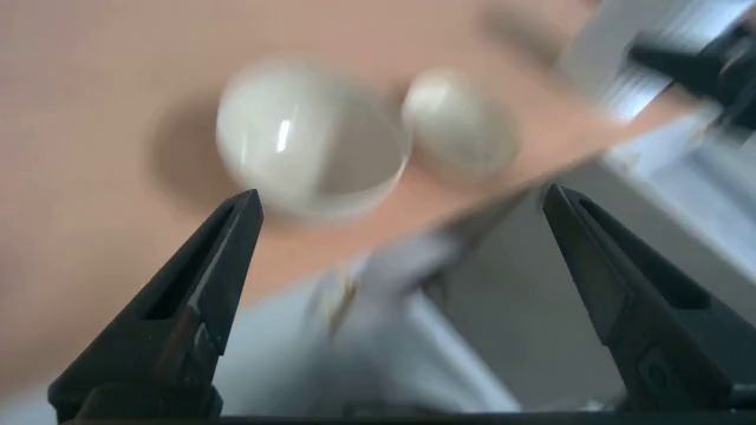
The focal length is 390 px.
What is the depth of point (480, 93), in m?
0.465
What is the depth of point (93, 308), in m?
0.244
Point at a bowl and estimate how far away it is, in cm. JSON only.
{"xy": [315, 142], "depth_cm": 33.5}
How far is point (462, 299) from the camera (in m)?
0.954
